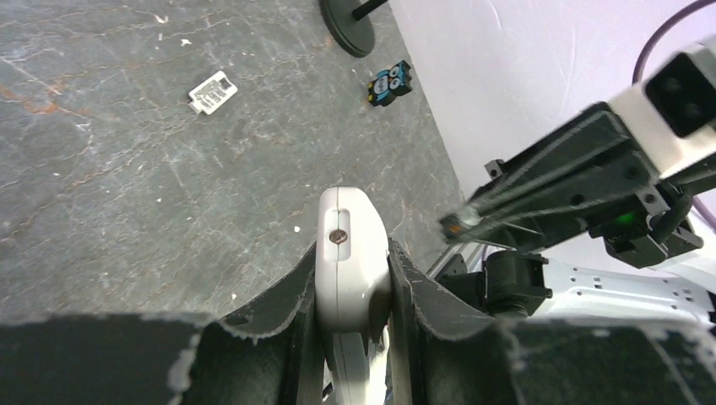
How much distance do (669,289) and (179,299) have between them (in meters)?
0.556

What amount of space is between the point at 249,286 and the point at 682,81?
0.332 metres

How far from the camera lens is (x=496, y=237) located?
9.76 inches

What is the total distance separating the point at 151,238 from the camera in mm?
264

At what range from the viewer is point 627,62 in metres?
0.609

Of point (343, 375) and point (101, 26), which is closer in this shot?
point (343, 375)

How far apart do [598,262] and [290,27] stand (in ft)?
2.336

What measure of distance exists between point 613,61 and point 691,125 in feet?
1.694

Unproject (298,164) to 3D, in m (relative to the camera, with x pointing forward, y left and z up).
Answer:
(0.403, 0.072, 0.042)

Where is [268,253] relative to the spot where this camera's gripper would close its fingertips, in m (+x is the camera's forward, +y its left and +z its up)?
(0.192, 0.087, -0.028)

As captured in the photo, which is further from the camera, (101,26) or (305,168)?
(305,168)

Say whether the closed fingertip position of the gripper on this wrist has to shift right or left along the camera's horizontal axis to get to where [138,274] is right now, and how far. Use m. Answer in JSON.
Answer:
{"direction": "left", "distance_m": 0.154}

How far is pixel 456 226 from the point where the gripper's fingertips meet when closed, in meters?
0.095

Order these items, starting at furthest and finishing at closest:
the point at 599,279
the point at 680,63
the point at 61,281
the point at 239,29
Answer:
the point at 599,279, the point at 239,29, the point at 61,281, the point at 680,63

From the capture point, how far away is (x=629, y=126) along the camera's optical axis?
0.739ft

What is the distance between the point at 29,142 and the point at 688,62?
1.266 ft

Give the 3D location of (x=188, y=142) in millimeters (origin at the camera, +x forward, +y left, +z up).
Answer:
(307, 148, 51)

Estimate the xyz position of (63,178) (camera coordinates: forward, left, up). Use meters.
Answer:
(0.232, 0.194, 0.016)

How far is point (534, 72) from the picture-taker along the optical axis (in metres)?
0.683

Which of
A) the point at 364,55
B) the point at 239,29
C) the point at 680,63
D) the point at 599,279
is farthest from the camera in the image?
the point at 364,55

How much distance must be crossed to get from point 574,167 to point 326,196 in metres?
0.183

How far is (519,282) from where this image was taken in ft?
1.515

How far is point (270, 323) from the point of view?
73mm

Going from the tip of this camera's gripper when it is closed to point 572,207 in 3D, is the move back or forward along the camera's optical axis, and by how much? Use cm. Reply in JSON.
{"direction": "forward", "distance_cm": 7.3}

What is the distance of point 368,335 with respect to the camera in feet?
0.335

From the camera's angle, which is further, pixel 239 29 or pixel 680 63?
pixel 239 29

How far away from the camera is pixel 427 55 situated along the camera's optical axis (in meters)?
0.774
